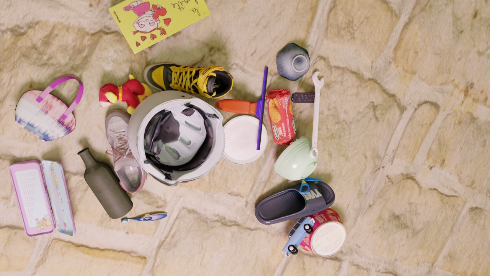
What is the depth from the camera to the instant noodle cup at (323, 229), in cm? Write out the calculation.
Edges: (329, 207), (329, 257)
Physical span across the line of sight ≈ 17.3 cm
Span in the image = 257 − 207 = 50 px
Focal length ≈ 350 px
Distance = focal length × physical span ÷ span in the image = 350 × 17.3 ÷ 50 = 121.1 cm
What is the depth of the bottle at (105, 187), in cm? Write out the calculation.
Edges: (81, 149), (124, 215)
Physical span across the line of sight ≈ 21.3 cm
Span in the image = √((124 − 81)² + (215 − 149)²) = 79 px
Distance = focal length × physical span ÷ span in the image = 350 × 21.3 ÷ 79 = 94.4 cm
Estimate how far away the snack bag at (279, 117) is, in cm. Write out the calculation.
Edges: (277, 89), (285, 144)
Physical span across the line of sight ≈ 16.9 cm
Span in the image = √((285 − 277)² + (144 − 89)²) = 56 px
Distance = focal length × physical span ÷ span in the image = 350 × 16.9 ÷ 56 = 105.6 cm
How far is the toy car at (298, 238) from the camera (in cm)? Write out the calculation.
Edges: (313, 218), (285, 256)
Physical span across the line of sight ≈ 15.4 cm
Span in the image = √((313 − 285)² + (256 − 218)²) = 47 px
Distance = focal length × physical span ÷ span in the image = 350 × 15.4 ÷ 47 = 114.7 cm
